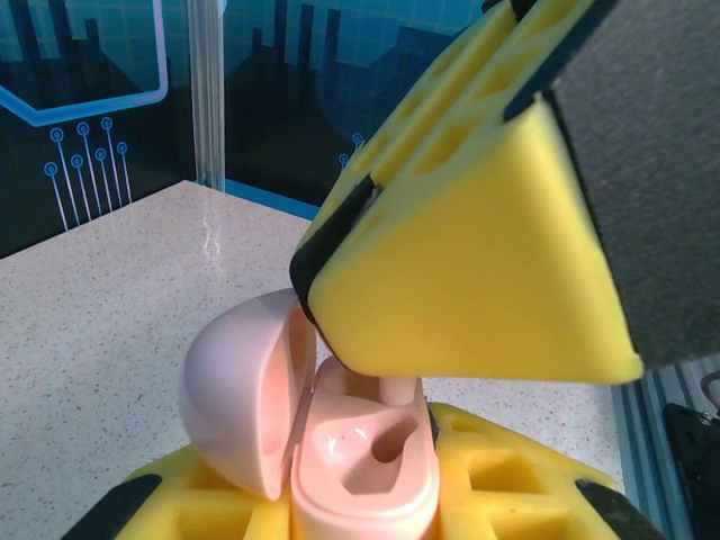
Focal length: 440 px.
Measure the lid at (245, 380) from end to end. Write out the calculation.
Physical size ≈ 2.9 cm
Edge pixels: (221, 474), (269, 294)
Size in pixels = √((269 - 221)² + (474 - 294)²) = 186 px
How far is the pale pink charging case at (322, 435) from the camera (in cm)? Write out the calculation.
Physical size ≈ 3.9 cm
Edge pixels: (192, 344), (434, 514)
Size in pixels = √((434 - 192)² + (514 - 344)²) = 296 px
Distance = focal length × physical size / size in pixels = 440 × 3.9 / 296 = 5.8 cm
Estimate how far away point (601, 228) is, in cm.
4.5
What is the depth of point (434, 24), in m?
0.58
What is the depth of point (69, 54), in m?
0.52
